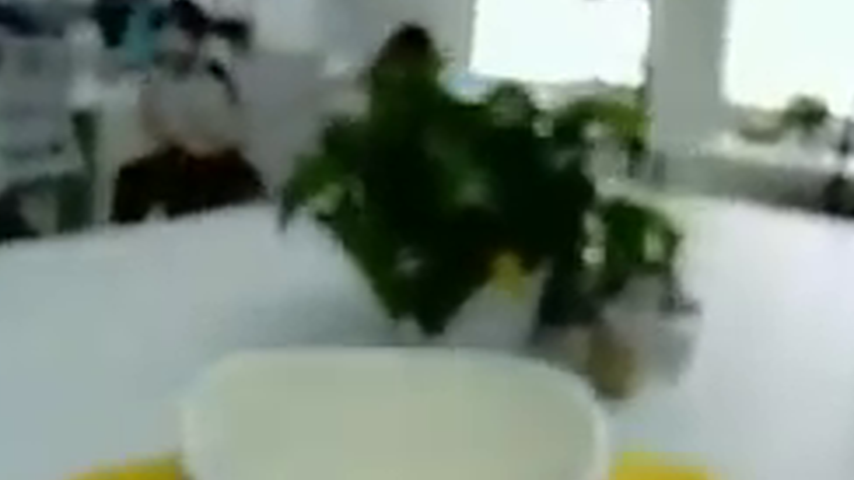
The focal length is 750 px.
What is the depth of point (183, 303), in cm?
84.8
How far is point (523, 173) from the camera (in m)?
0.648
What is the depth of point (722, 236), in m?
1.392
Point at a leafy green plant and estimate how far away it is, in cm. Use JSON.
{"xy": [446, 194], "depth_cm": 60.7}
